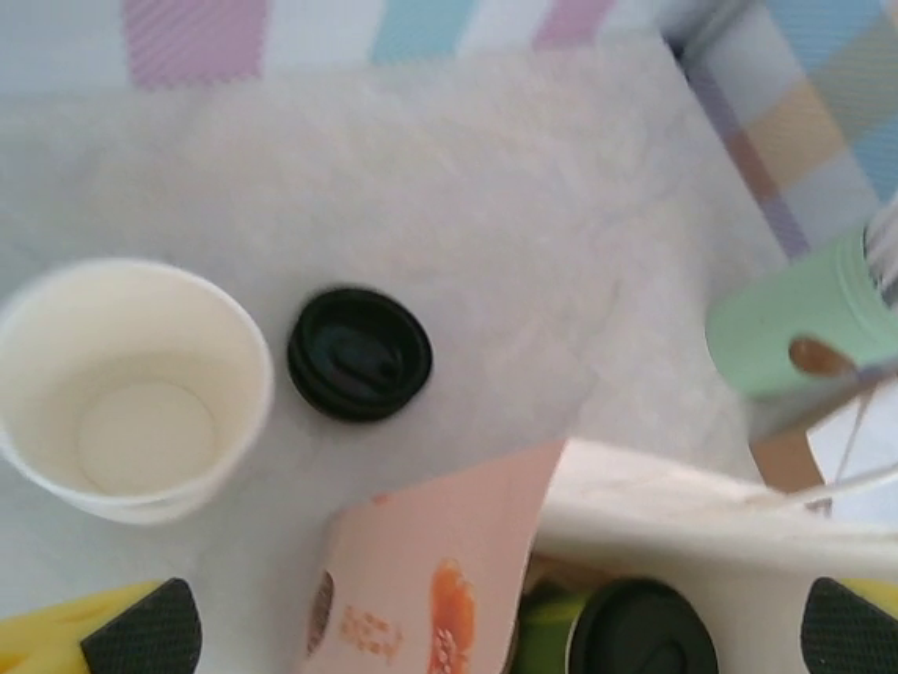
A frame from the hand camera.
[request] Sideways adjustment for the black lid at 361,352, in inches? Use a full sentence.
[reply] To line the gripper up with the black lid at 361,352, it needs to move 3.3 in left.
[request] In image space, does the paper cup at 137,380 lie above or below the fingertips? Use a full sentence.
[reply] In the image, the paper cup at 137,380 is above the fingertips.
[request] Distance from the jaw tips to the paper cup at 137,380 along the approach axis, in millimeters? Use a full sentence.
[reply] The along-axis distance from the fingertips to the paper cup at 137,380 works out to 206 mm.
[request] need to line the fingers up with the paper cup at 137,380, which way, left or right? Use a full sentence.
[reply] Aligning the TCP with the paper cup at 137,380 requires a shift to the left.
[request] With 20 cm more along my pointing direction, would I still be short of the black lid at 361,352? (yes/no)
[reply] yes
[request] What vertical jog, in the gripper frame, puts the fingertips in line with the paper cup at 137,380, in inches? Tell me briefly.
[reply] It's 2.4 in down in the gripper's frame.
